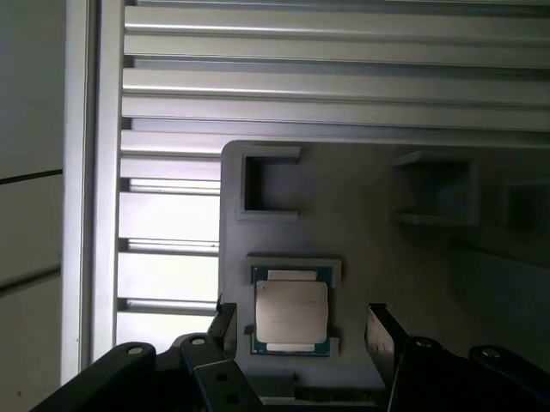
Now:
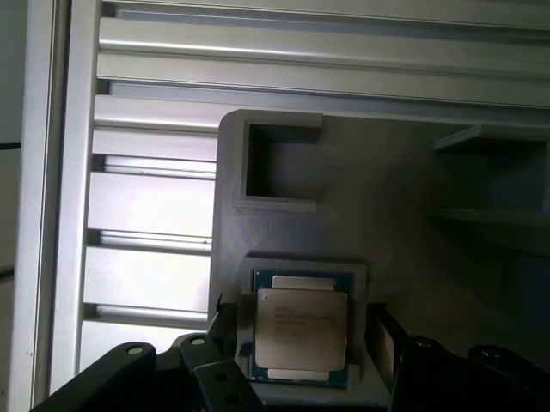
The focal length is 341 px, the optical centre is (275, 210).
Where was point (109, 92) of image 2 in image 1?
[132, 127]
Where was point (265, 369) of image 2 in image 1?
[265, 343]
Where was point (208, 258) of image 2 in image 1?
[216, 258]
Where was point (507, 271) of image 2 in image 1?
[453, 260]
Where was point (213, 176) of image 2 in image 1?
[218, 192]
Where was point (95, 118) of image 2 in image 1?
[122, 148]
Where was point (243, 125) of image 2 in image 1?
[240, 157]
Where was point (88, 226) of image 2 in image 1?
[119, 236]
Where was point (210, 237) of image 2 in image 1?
[217, 241]
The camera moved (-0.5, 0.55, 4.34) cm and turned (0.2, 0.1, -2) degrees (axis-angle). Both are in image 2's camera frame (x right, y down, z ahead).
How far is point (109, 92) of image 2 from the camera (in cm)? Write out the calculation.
Match in image 1: (132, 127)
Lens distortion: small
With the camera's turn undone = (132, 127) rotated by (-0.2, -0.1, 2) degrees = (134, 123)
Parallax in y = 123 - 92 = 31 px
Pixels from centre = 123 - 210 = -87 px
Depth = (focal length · move down - pixels from centre · move ahead) / parallax = (341 · 0.55 - (-87) · 4.34) / 31 = (187.55 - (-377.58)) / 31 = 565.13 / 31 = 18.2 cm
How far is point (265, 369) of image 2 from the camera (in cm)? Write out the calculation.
Match in image 1: (265, 343)
Lens distortion: small
With the camera's turn undone = (265, 343) rotated by (-0.2, -0.1, 2) degrees = (260, 344)
Parallax in y = 344 - 369 = -25 px
Pixels from centre = 344 - 210 = 134 px
Depth = (focal length · move down - pixels from centre · move ahead) / parallax = (341 · 0.55 - 134 · 4.34) / (-25) = (187.55 - 581.56) / (-25) = -394.01 / (-25) = 15.8 cm
